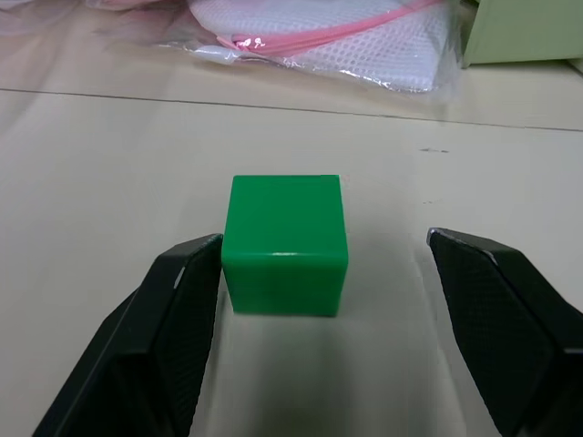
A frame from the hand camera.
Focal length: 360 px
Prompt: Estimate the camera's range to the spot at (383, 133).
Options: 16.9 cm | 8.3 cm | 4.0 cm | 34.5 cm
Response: 16.9 cm

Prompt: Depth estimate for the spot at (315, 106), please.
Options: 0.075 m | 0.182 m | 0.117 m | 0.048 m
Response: 0.182 m

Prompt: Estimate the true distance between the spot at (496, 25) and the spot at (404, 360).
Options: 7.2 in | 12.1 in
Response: 7.2 in

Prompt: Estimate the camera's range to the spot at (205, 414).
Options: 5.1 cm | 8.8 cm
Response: 8.8 cm

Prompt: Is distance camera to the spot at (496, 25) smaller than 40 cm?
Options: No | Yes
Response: Yes

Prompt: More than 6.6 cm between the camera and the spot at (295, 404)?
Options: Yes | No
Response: Yes

